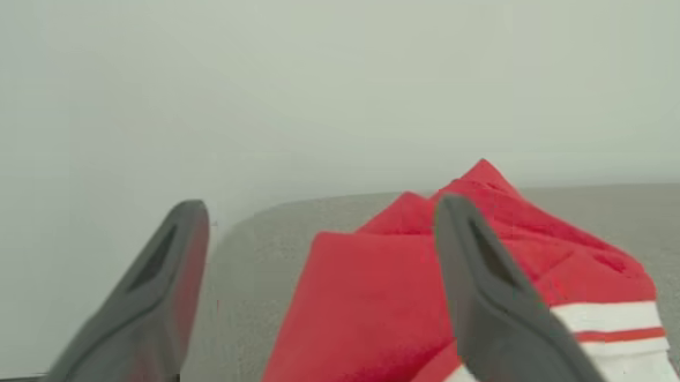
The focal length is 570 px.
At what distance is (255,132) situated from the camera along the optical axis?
0.500 metres

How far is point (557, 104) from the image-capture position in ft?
1.710

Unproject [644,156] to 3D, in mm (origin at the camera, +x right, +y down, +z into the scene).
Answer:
(288, -33, 567)

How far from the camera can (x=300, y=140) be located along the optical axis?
0.510 meters

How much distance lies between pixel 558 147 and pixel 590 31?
112 mm

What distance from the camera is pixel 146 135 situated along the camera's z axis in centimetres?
48.7

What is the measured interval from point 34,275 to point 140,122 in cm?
22.1

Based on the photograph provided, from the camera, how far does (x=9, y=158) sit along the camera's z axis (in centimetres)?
48.2

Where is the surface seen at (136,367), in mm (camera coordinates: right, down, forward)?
(-27, 23, 74)

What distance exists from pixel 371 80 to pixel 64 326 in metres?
0.429

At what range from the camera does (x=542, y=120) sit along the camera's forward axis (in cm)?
53.1

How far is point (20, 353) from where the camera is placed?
2.067 ft

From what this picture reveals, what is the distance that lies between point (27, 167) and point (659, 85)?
0.561m

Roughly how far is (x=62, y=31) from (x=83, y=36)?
0.051ft

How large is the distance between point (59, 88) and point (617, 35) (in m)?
0.456

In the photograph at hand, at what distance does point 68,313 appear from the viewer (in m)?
0.600

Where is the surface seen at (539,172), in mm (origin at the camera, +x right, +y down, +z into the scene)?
(190, -18, 565)

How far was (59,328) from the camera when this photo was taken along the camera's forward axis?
61.2 cm
